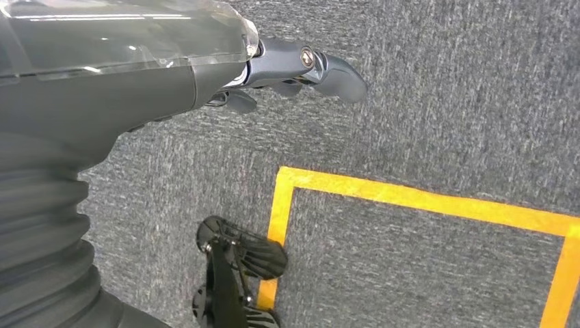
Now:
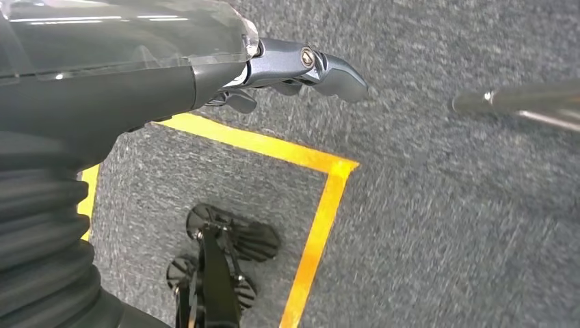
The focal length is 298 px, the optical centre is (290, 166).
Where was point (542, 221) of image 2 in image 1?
out of view
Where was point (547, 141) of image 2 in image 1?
out of view
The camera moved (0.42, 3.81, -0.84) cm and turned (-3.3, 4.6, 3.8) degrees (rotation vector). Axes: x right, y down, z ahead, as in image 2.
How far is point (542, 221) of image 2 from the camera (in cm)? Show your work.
Same point in image 1: out of view, so can't triangulate
Depth ≈ 63.2 cm
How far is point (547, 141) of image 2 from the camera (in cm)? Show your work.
Same point in image 1: out of view, so can't triangulate
Depth ≈ 61.2 cm
